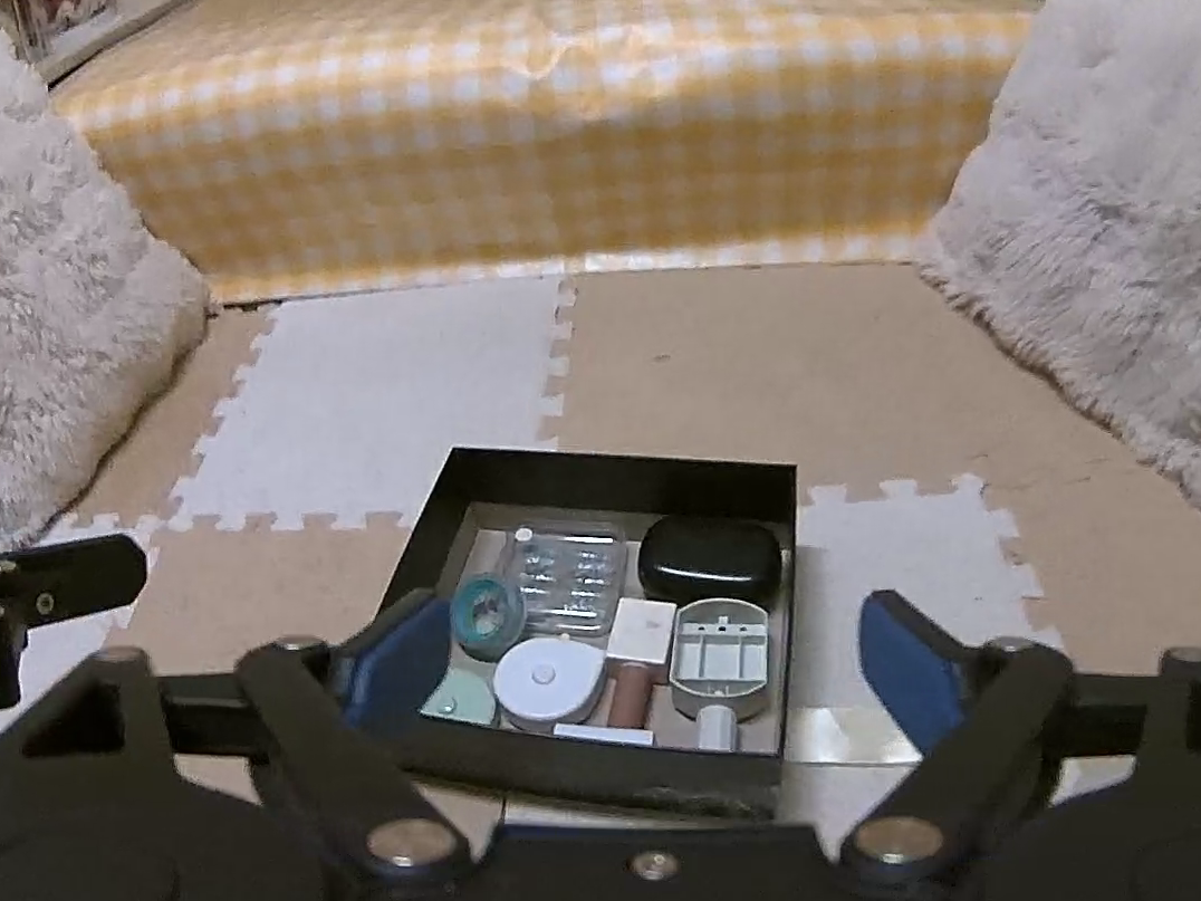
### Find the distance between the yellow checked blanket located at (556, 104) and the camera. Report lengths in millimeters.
616 mm

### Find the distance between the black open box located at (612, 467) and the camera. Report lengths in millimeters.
460 mm

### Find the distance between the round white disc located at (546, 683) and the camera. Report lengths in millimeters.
399 mm

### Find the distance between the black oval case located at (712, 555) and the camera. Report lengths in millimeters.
445 mm

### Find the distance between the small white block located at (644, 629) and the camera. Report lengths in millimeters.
419 mm

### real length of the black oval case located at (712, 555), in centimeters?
7.9 cm

